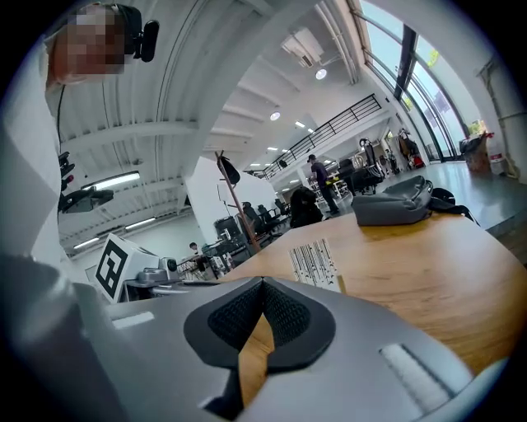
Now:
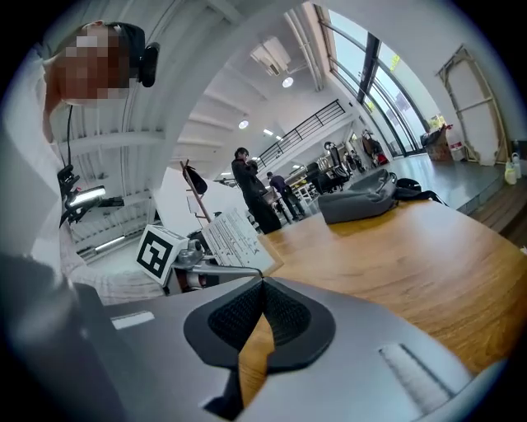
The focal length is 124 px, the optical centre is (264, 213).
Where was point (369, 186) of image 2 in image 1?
[404, 192]
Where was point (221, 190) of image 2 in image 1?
[250, 181]
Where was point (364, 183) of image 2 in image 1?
[399, 188]
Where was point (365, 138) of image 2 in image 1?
[401, 138]
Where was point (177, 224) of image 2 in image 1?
[206, 210]
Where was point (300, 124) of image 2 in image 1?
[334, 117]
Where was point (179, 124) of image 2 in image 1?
[213, 115]
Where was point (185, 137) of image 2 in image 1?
[218, 127]
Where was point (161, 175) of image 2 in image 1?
[194, 164]
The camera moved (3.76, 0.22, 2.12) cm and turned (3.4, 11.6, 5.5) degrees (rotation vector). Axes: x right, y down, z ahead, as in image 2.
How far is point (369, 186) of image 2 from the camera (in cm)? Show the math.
In image 1: (404, 192)
Lens distortion: too large to triangulate
Depth by eye: about 56.9 cm
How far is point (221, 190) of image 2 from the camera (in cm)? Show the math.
In image 1: (250, 181)
Lens distortion: small
With the camera's turn undone = (250, 181) rotated by (-3.4, -11.6, -5.5) degrees = (221, 190)
Shift in x = 221 - 221 = 0 px, too small to triangulate
Depth by eye: about 476.1 cm
